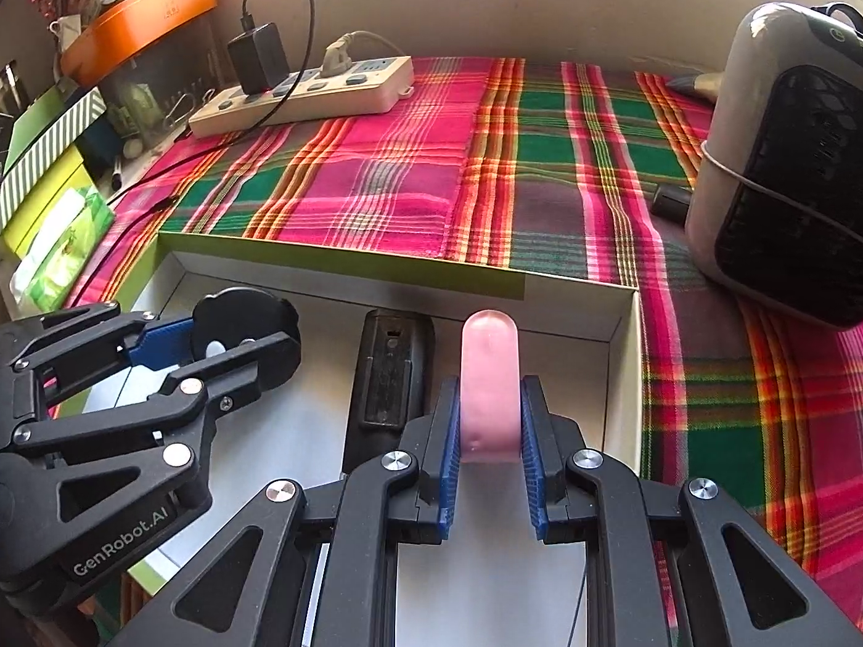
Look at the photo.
| the pink rounded stick actual length (centimetres) | 4.8 |
| the pink rounded stick grip opening (centimetres) | 1.7 |
